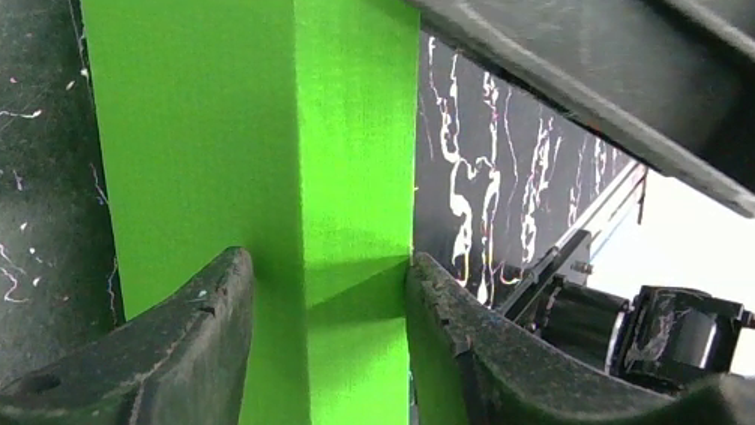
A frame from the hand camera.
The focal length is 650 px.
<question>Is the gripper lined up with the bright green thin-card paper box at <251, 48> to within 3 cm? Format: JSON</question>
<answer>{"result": false}</answer>
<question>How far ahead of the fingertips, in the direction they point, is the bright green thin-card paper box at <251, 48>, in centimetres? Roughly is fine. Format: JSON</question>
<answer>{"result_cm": 2}</answer>
